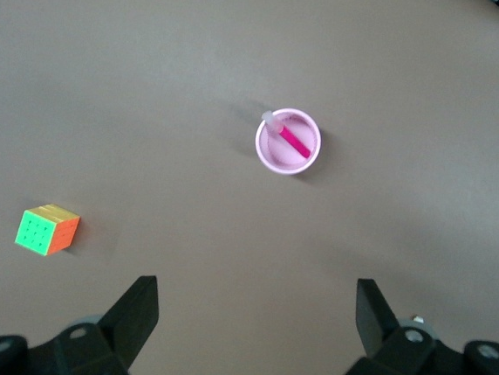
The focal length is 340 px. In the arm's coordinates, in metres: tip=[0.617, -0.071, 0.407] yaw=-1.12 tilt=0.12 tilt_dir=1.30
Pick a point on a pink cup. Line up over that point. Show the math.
Pink cup: pixel (277, 155)
Spot straight below the gripper: (296, 204)
Gap right in the picture ≈ -0.029 m
Gap up in the picture ≈ 0.083 m
Picture right, in the arm's axes = (cos(yaw), sin(yaw)) = (cos(-1.12), sin(-1.12)) = (0.436, -0.900)
Picture up, in the arm's axes = (-sin(yaw), cos(yaw)) = (0.900, 0.436)
Move = gap right × picture right + gap up × picture up = -0.029 × (0.436, -0.900) + 0.083 × (0.900, 0.436) = (0.062, 0.062) m
New position = tip + move = (0.617, -0.071) + (0.062, 0.062) = (0.679, -0.009) m
Length of the move = √(0.062² + 0.062²) = 0.088 m
Already lined up (within 0.02 m)? 0.088 ≥ 0.02, so no
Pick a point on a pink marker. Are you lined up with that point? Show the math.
Pink marker: pixel (273, 122)
Spot straight below the gripper: (296, 204)
Gap right in the picture ≈ -0.024 m
Gap up in the picture ≈ 0.124 m
Picture right, in the arm's axes = (cos(yaw), sin(yaw)) = (cos(-1.12), sin(-1.12)) = (0.436, -0.900)
Picture up, in the arm's axes = (-sin(yaw), cos(yaw)) = (0.900, 0.436)
Move = gap right × picture right + gap up × picture up = -0.024 × (0.436, -0.900) + 0.124 × (0.900, 0.436) = (0.101, 0.076) m
New position = tip + move = (0.617, -0.071) + (0.101, 0.076) = (0.718, 0.005) m
Length of the move = √(0.101² + 0.076²) = 0.126 m
Lined up (within 0.02 m)? 0.126 ≥ 0.02, so no
